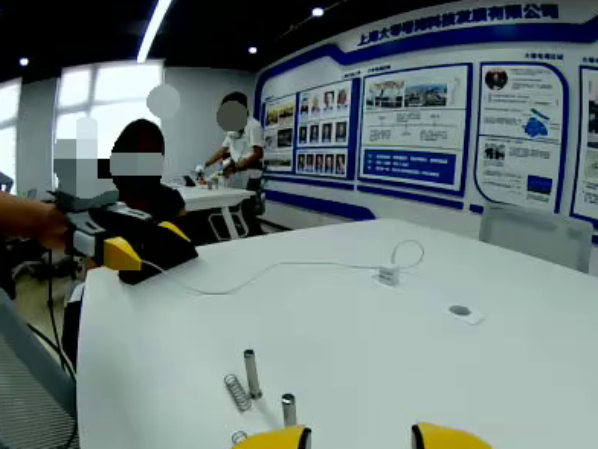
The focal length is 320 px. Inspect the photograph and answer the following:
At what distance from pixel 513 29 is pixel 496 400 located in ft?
8.169

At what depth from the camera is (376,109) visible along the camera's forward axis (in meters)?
2.879

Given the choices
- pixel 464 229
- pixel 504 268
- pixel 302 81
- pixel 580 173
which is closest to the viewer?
pixel 504 268

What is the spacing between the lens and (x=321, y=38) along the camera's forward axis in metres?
3.469

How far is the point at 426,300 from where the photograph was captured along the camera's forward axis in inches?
21.70

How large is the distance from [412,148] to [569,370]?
250.1 centimetres

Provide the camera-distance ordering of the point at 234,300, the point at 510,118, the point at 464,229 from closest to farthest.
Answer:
the point at 234,300 < the point at 510,118 < the point at 464,229

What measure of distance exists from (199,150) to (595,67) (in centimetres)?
474.0

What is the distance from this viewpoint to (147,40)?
3.189m

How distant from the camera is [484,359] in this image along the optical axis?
0.353m

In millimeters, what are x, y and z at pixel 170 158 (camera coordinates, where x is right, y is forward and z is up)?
(-1911, 4413, 1011)

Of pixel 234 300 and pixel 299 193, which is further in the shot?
pixel 299 193

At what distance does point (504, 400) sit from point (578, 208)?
193.0cm

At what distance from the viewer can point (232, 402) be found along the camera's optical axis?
308 mm

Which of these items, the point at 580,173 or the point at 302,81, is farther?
the point at 302,81

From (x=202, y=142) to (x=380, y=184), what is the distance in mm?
2936

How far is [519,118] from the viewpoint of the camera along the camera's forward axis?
68.46 inches

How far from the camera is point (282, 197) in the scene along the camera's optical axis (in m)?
4.536

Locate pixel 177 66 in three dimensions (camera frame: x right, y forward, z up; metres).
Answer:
(-1.921, 4.238, 2.421)

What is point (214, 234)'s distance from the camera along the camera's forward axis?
2.624m

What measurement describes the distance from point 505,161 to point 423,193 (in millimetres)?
795

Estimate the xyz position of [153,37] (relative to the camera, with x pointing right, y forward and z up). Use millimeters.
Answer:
(-1867, 3152, 2306)
